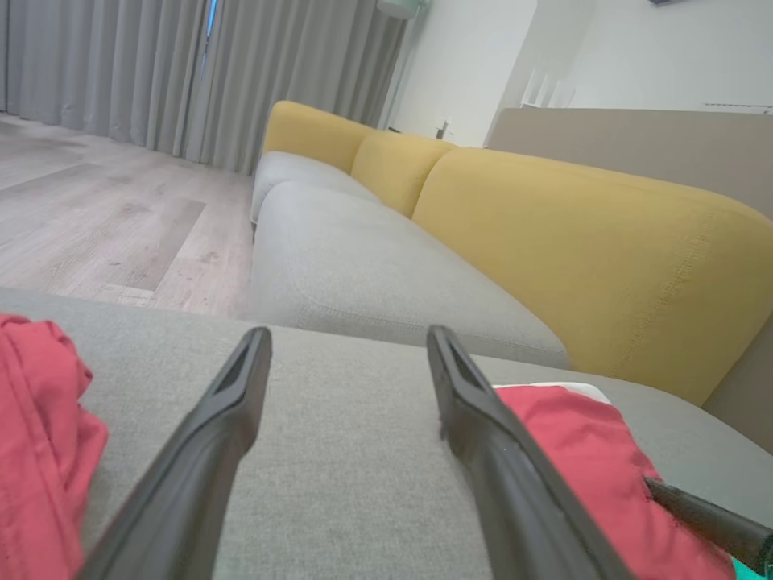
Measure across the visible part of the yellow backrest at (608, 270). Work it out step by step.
Physical span ≈ 110.6 cm
Endpoints: (413, 215), (767, 316)
Span in pixels = sqrt((767 - 413)^2 + (316 - 215)^2) = 368 px
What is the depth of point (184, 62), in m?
2.97
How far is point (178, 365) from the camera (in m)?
0.29
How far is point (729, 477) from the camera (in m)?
0.37
